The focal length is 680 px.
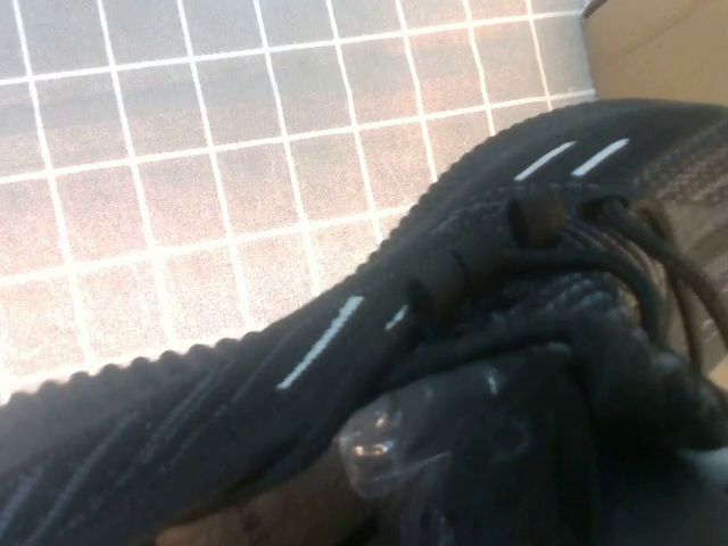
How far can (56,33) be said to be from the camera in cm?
34.1

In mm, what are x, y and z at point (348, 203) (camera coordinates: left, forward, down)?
(3, 369, -42)

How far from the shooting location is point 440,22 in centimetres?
38.7

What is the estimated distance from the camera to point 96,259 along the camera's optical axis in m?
0.339

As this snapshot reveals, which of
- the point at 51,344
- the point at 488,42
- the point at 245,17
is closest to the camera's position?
the point at 51,344

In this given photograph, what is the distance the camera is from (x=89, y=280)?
1.108 feet

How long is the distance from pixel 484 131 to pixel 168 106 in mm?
172

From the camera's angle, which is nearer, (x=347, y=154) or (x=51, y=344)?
(x=51, y=344)

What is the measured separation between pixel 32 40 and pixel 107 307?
0.136 meters

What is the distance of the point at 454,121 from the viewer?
0.385m

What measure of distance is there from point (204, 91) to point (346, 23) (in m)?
0.087

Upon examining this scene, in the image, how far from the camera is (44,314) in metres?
0.332

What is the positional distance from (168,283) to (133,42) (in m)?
0.124

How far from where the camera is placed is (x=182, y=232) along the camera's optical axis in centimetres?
35.0

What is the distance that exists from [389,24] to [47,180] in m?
0.198

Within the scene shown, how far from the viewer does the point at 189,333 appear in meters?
0.347

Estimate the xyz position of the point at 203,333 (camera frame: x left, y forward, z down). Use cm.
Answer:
(7.7, 34.8, 2.7)

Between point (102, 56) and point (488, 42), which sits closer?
point (102, 56)

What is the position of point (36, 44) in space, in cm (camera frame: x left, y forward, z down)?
(15.6, 33.9, -11.6)

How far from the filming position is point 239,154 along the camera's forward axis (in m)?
0.358

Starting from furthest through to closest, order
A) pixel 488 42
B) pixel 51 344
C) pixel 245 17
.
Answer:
pixel 488 42 > pixel 245 17 > pixel 51 344

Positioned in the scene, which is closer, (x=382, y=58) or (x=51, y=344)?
(x=51, y=344)

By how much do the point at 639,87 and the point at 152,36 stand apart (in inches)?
10.01
